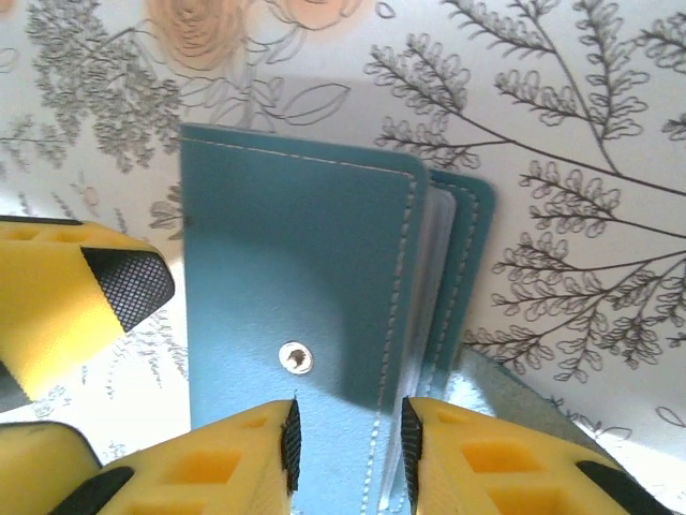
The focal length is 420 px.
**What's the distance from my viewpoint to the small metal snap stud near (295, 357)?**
10.2 cm

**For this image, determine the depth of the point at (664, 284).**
8.1 cm

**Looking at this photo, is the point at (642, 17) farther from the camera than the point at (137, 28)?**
No

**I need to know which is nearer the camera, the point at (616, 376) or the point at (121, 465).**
The point at (121, 465)

